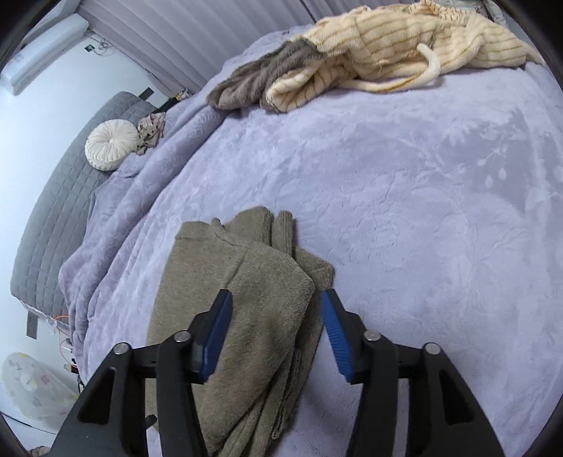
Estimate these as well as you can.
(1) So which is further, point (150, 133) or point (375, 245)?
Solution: point (150, 133)
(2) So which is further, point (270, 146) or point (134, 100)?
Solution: point (134, 100)
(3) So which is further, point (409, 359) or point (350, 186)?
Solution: point (350, 186)
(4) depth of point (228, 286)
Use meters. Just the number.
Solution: 0.189
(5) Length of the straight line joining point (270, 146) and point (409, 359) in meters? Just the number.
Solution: 0.305
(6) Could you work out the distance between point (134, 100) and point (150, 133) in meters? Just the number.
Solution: 0.707
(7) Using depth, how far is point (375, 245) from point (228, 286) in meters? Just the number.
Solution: 0.132
